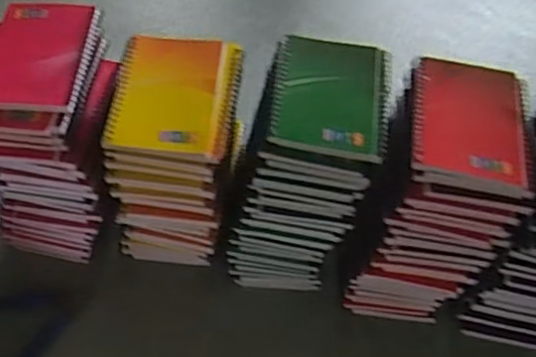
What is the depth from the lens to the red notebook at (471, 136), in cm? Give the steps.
Opposite edges: (470, 64), (471, 190)
True size parallel to the image plane: about 9.8 cm
Apparent size = sqrt((471 - 470)^2 + (190 - 64)^2) = 126 px
Focal length: about 570 px
Distance = focal length * true size / apparent size = 570 * 9.8 / 126 = 44.3 cm
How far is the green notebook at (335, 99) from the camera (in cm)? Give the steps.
Opposite edges: (272, 90), (385, 106)
True size parallel to the image plane: about 9.2 cm
Apparent size = sqrt((385 - 272)^2 + (106 - 90)^2) = 114 px
Distance = focal length * true size / apparent size = 570 * 9.2 / 114 = 46.0 cm
